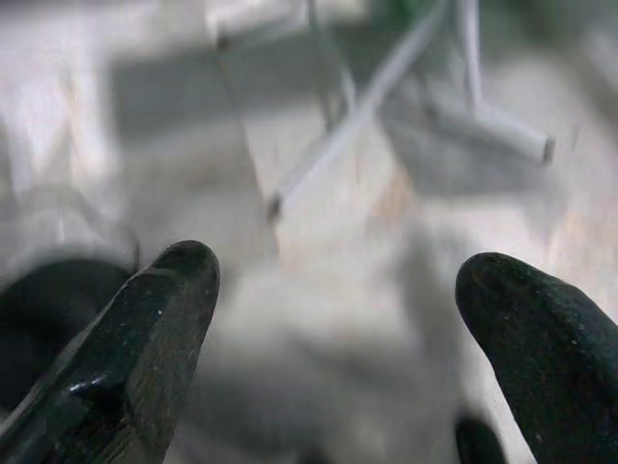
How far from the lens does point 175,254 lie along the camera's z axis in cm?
8.8

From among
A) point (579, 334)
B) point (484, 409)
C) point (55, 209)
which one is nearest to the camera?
point (579, 334)

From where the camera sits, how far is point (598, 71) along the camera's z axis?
0.84 m

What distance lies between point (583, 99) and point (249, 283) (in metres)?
0.85

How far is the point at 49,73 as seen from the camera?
884 millimetres

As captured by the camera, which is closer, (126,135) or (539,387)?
(539,387)

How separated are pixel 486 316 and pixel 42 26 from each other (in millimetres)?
1201

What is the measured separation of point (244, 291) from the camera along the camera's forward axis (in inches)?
27.91

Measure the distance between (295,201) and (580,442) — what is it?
0.73 m

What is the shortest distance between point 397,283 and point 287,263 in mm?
205

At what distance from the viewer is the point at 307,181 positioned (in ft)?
2.56

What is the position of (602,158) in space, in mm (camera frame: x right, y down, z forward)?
(622, -157, 843)

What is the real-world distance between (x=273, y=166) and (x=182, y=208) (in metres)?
0.20

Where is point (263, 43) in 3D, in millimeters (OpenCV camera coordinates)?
(-121, -441, 924)

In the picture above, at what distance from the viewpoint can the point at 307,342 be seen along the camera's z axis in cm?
67.1

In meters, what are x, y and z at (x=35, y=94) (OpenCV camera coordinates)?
(-0.621, -0.303, 0.865)

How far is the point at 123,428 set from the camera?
0.06 m

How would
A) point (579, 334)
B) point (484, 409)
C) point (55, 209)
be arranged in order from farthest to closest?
point (55, 209)
point (484, 409)
point (579, 334)

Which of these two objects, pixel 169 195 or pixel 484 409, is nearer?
pixel 484 409

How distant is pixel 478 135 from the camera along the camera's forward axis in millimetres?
849

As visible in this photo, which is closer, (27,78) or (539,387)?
(539,387)

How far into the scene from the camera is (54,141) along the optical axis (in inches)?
32.62

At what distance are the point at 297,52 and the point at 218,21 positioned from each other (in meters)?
0.22
